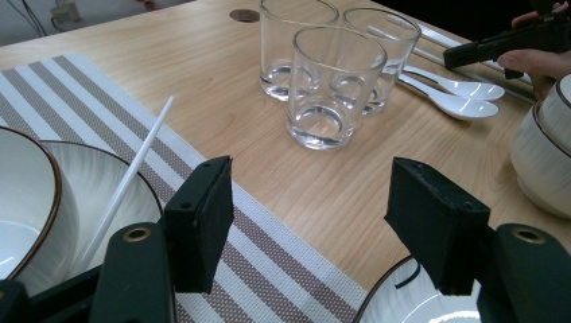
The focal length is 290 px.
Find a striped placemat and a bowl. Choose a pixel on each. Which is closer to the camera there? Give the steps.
Striped placemat: at (278, 284), depth ≈ 18.1 cm
Bowl: at (540, 158), depth ≈ 21.8 cm
Depths: 18.1 < 21.8
Answer: striped placemat
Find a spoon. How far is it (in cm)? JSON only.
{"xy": [462, 108], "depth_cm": 31.5}
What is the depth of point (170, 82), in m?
0.306
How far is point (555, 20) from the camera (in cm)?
31.0
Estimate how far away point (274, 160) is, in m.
0.250
